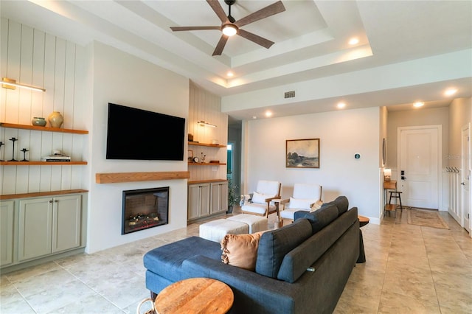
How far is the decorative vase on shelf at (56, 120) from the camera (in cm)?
316.6
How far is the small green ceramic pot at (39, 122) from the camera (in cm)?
302.7
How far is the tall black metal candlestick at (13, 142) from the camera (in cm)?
293.0
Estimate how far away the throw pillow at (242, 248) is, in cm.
170.7
